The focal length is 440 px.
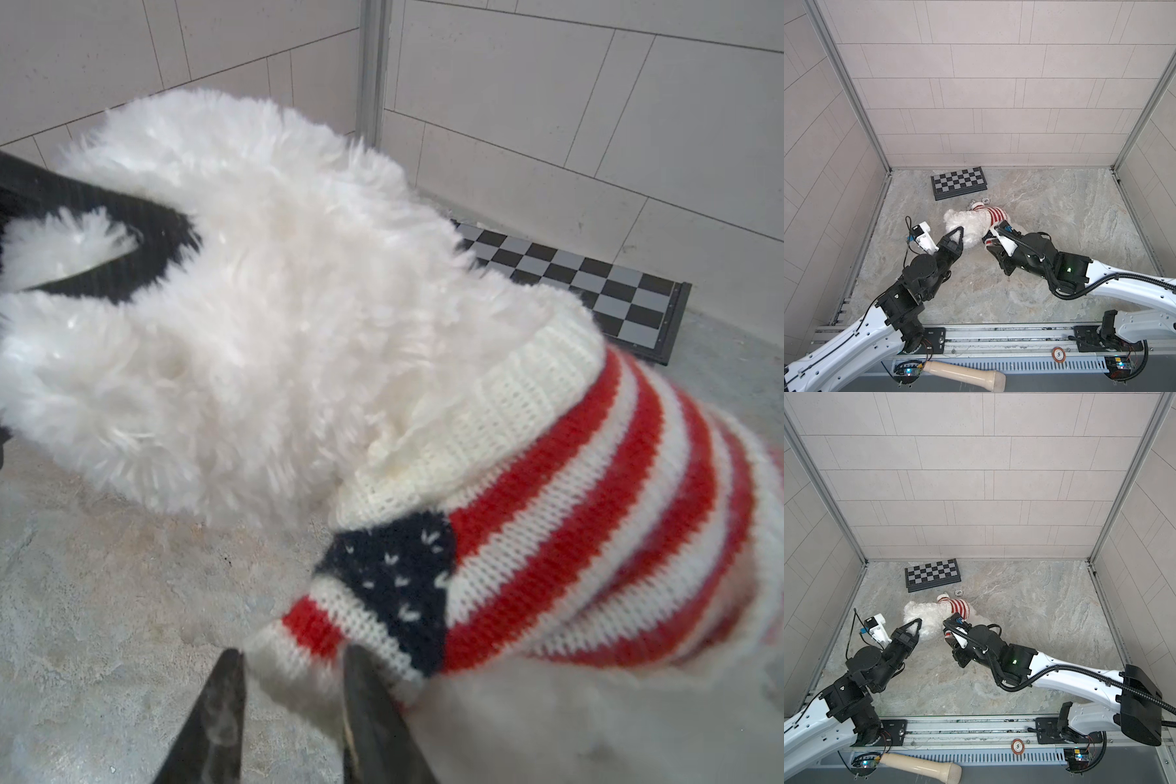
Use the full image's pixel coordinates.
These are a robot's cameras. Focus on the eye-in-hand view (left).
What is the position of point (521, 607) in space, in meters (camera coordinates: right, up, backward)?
(0.022, -0.036, -0.085)

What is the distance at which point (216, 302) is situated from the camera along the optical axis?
89mm

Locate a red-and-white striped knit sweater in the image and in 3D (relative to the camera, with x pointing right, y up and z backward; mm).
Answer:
(595, 490), at (35, -17, -91)

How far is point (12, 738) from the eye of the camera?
220 mm

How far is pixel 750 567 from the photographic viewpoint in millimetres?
102

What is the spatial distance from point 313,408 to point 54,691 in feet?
1.039

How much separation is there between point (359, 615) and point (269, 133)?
0.105 meters

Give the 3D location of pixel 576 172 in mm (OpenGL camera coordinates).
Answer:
(202, 238, -604)

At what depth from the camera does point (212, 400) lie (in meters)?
0.083

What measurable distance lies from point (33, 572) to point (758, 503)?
0.408 metres

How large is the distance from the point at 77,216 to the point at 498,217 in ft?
2.160

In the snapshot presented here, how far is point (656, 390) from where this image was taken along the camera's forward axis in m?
0.109

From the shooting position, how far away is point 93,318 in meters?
0.074

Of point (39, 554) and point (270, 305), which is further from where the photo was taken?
point (39, 554)

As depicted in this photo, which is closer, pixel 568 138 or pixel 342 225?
pixel 342 225

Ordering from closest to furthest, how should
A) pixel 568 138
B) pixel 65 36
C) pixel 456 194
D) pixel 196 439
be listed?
pixel 196 439 < pixel 65 36 < pixel 568 138 < pixel 456 194

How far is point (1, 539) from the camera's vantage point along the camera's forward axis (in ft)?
0.965

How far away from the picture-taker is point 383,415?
0.309ft
